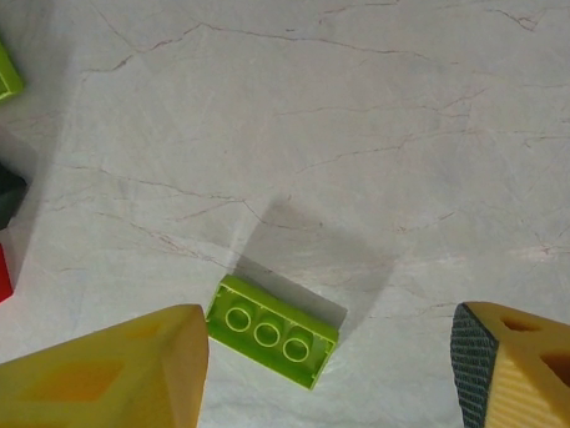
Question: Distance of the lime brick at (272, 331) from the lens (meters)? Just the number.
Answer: 0.245

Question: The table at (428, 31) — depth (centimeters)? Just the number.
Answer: 21.2

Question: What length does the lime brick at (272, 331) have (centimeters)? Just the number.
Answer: 6.5

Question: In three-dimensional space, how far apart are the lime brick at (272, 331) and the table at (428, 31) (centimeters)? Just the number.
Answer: 16.3

